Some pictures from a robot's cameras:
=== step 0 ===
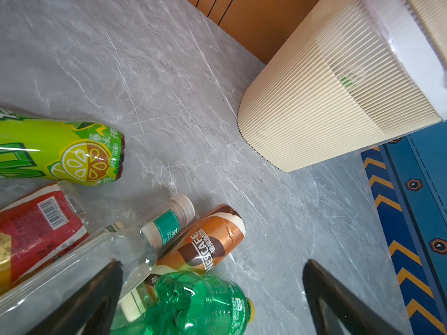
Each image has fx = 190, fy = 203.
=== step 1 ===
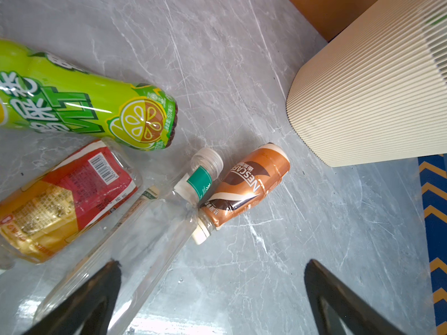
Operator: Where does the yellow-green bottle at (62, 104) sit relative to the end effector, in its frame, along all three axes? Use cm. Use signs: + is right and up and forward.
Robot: [-12.4, 5.9, 10.2]
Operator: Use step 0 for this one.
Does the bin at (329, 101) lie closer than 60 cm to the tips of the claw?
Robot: yes
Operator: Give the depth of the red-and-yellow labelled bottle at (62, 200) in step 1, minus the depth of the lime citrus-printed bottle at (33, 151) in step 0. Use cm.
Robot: -2.3
